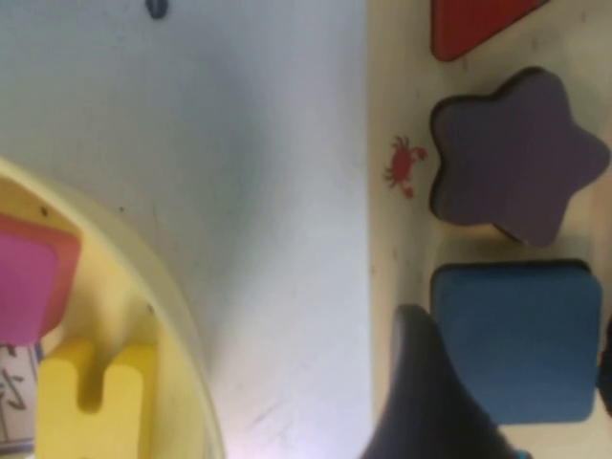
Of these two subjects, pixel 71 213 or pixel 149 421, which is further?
pixel 149 421

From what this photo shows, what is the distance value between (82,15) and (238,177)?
1.84 inches

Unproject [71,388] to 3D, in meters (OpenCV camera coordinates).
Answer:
(-0.048, 0.032, 0.122)

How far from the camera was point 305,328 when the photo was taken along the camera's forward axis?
134 mm

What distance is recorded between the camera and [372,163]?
0.126 m

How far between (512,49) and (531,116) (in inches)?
0.61

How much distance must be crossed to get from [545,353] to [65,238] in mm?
106

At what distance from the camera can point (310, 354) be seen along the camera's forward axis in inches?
5.31

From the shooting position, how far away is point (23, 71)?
0.409 feet

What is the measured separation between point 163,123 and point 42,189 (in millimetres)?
47

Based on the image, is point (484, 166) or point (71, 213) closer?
point (71, 213)

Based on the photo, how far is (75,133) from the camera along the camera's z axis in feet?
0.415

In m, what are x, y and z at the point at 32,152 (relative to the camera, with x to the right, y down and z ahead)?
(-0.058, -0.018, 0.127)

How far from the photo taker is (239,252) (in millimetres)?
131

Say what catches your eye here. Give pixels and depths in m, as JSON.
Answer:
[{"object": "red triangle", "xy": [473, 23], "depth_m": 0.117}, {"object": "dark star", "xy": [512, 158], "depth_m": 0.119}]

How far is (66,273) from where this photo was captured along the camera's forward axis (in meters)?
0.124

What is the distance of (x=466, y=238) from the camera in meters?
0.128
